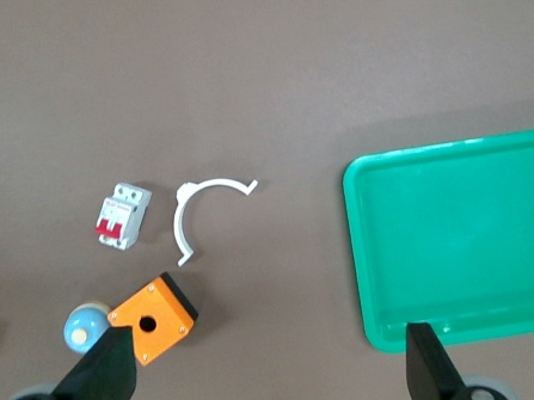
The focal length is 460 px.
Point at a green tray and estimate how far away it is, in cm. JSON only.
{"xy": [478, 233], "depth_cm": 62.9}
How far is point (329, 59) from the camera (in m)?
0.627
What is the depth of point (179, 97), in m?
0.629
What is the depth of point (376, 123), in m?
0.628
